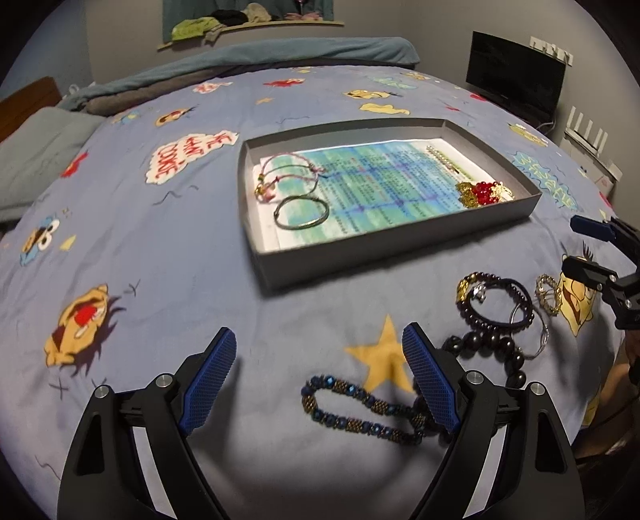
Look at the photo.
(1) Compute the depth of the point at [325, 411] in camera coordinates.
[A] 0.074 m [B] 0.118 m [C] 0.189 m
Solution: [B] 0.118 m
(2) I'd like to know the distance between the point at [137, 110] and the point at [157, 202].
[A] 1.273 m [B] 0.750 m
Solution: [B] 0.750 m
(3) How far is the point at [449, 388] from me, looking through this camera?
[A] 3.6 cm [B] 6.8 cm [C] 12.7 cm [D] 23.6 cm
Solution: [B] 6.8 cm
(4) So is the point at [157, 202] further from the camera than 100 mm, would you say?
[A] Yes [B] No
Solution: [A] Yes
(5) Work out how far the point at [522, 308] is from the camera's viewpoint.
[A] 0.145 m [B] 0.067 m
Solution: [A] 0.145 m
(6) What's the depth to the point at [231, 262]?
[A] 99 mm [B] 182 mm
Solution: [B] 182 mm
